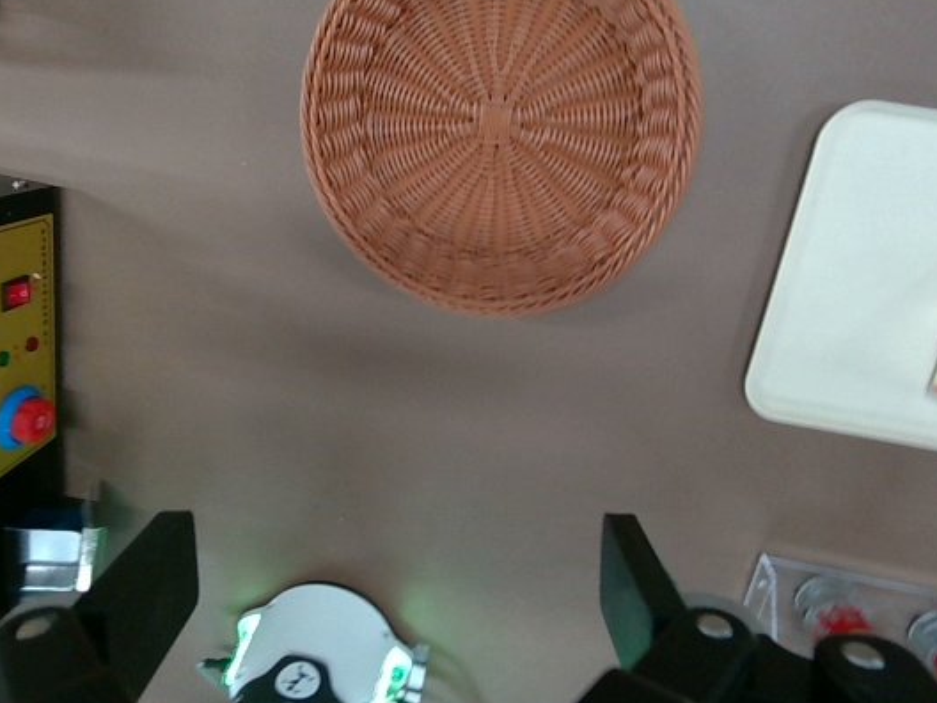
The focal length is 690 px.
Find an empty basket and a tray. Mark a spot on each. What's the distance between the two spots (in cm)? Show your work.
Empty basket: pixel (501, 105), depth: about 53.7 cm
Tray: pixel (877, 276), depth: about 55.2 cm
Gap across the image: about 33.2 cm
Depth gap = 55.2 - 53.7 = 1.5 cm
Straight-line distance = sqrt(gap across the image^2 + depth gap^2) = sqrt(33.2^2 + 1.5^2) = 33.2 cm
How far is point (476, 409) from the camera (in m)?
0.634
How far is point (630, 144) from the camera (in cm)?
53.4
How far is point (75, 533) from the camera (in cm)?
64.1
